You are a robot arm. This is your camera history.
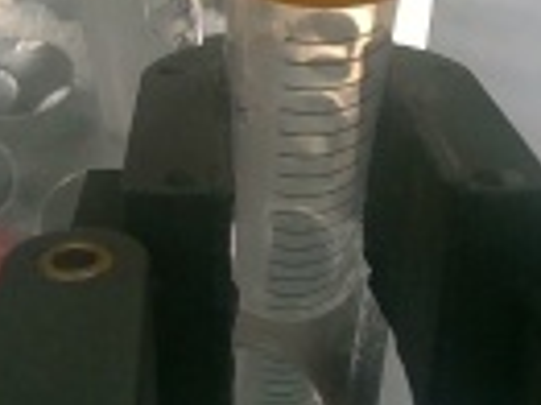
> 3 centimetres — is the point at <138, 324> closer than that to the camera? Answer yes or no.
no
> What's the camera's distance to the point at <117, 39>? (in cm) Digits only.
10.2
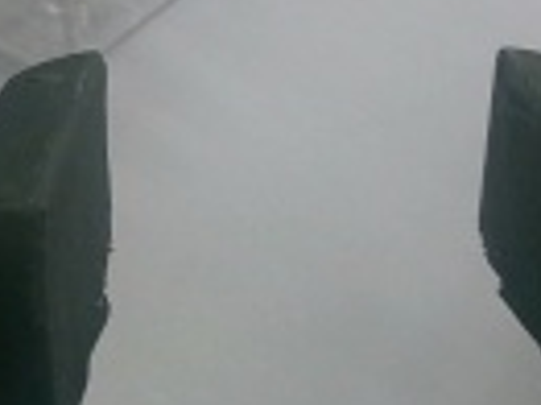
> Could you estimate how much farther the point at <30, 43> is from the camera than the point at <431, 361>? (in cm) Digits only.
6.6
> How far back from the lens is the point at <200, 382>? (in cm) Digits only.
22.9
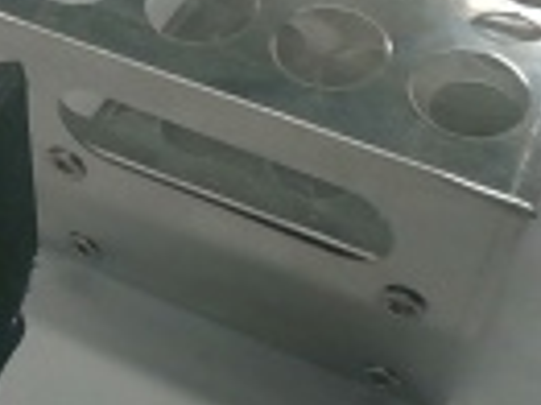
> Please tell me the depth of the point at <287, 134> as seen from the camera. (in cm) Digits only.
14.0
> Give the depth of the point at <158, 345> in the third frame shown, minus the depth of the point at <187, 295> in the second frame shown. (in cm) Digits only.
-4.9
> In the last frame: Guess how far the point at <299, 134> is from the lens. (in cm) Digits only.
13.9
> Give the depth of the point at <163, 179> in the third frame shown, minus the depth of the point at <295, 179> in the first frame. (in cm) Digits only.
8.5
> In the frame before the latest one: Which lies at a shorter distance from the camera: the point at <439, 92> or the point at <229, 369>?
point at <229, 369>
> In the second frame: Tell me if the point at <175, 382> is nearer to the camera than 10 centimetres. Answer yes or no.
no
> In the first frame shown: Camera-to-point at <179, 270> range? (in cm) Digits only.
7.5
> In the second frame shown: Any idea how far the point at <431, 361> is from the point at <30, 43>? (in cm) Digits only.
16.9
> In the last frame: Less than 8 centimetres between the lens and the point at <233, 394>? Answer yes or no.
no
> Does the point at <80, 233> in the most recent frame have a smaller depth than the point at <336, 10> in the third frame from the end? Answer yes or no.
no
